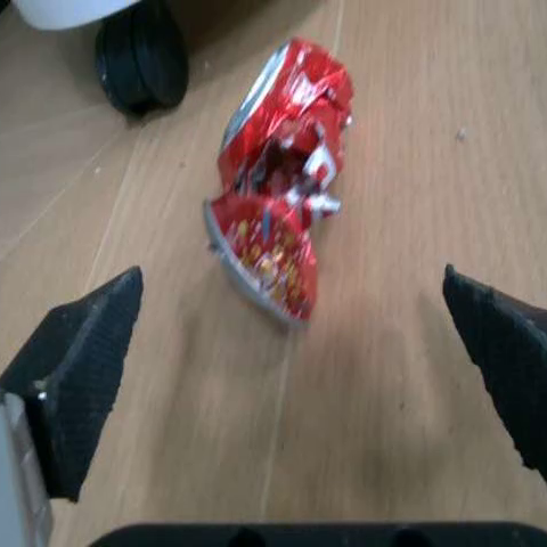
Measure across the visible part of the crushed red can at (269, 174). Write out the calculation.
Physical span ≈ 5.4 cm
Edges: (218, 161), (326, 189)
Apparent span = √((326 − 218)² + (189 − 161)²) = 112 px
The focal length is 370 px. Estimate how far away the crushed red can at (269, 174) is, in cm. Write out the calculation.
Distance = focal length × physical span ÷ apparent span = 370 × 5.4 ÷ 112 = 17.8 cm
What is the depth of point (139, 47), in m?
0.24
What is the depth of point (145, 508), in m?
0.17
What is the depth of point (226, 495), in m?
0.16
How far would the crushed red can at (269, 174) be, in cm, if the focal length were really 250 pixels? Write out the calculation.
Distance = focal length × physical span ÷ apparent span = 250 × 5.4 ÷ 112 = 12.1 cm
